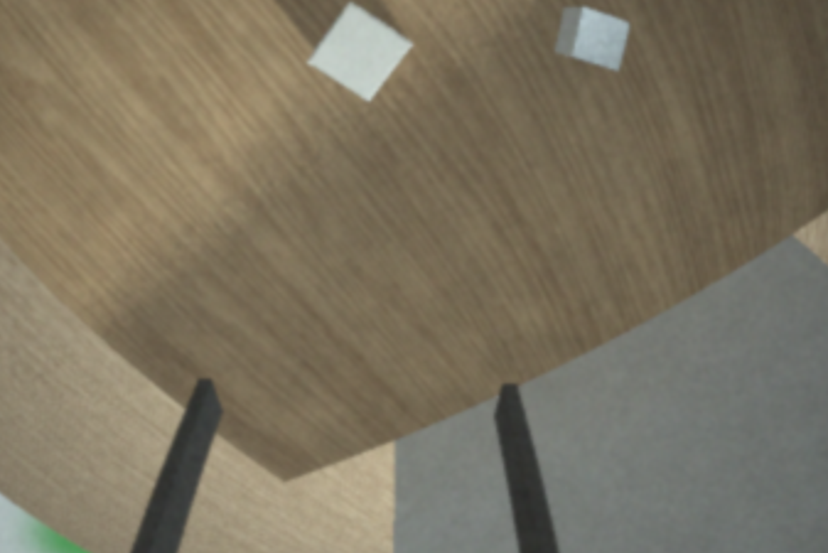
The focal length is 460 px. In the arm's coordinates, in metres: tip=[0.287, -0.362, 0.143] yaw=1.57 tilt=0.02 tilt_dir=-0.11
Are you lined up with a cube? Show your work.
Cube: pixel (593, 38)
Going straight down, the gripper lands at: (375, 173)
Error right in the picture ≈ 0.127 m
Error up in the picture ≈ 0.103 m
Picture right, in the arm's axes = (cos(yaw), sin(yaw)) = (cos(1.57), sin(1.57)) = (0.001, 1.000)
Picture up, in the arm's axes = (-sin(yaw), cos(yaw)) = (-1.000, 0.001)
Move = error right * picture right + error up * picture up = 0.127 * (0.001, 1.000) + 0.103 * (-1.000, 0.001) = (-0.103, 0.127) m
New position = tip + move = (0.287, -0.362) + (-0.103, 0.127) = (0.184, -0.235) m
Distance to move = sqrt((-0.103)^2 + 0.127^2) = 0.164 m
Lined up (within 0.02 m)? 0.164 >= 0.02, so no
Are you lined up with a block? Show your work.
Block: pixel (359, 50)
Going straight down, the gripper lands at: (375, 173)
Error right in the picture ≈ -0.006 m
Error up in the picture ≈ 0.086 m
Picture right, in the arm's axes = (cos(yaw), sin(yaw)) = (cos(1.57), sin(1.57)) = (0.001, 1.000)
Picture up, in the arm's axes = (-sin(yaw), cos(yaw)) = (-1.000, 0.001)
Move = error right * picture right + error up * picture up = -0.006 * (0.001, 1.000) + 0.086 * (-1.000, 0.001) = (-0.086, -0.006) m
New position = tip + move = (0.287, -0.362) + (-0.086, -0.006) = (0.201, -0.368) m
Distance to move = sqrt((-0.086)^2 + (-0.006)^2) = 0.086 m
Lined up (within 0.02 m)? 0.086 >= 0.02, so no
